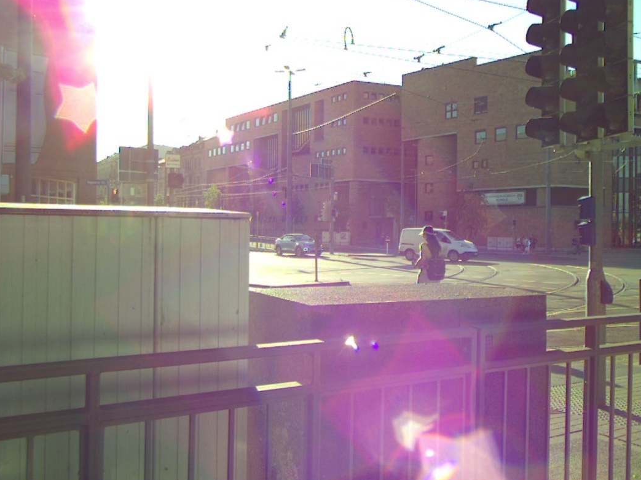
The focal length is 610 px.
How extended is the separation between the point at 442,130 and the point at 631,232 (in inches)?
914

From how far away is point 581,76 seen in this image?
15.8 ft

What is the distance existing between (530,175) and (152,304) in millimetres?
58683

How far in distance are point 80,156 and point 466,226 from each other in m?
44.8

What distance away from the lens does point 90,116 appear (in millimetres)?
27042

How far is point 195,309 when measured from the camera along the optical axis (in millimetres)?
11703

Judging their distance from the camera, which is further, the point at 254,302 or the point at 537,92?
the point at 254,302

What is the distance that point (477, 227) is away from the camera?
69.2 metres

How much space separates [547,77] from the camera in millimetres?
5268

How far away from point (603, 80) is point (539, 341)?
492 cm

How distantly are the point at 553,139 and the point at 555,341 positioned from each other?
434cm

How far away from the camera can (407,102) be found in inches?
3021

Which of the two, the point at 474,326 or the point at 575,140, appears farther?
the point at 474,326

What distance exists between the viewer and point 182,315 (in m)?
10.5

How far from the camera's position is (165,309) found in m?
11.4

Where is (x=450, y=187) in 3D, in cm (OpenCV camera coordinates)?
(1575, -615, 7399)

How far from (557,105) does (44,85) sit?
25.7 meters

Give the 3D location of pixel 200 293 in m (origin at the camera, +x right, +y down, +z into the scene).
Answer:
(-2.85, 1.21, 14.31)

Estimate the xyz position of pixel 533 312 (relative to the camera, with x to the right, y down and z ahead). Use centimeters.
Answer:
(407, 133, 1184)

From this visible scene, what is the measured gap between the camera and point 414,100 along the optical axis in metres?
75.8

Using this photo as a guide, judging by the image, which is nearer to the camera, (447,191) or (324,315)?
(324,315)

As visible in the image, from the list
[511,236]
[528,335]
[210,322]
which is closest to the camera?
[528,335]

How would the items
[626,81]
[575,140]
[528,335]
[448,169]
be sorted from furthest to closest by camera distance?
[448,169], [528,335], [575,140], [626,81]
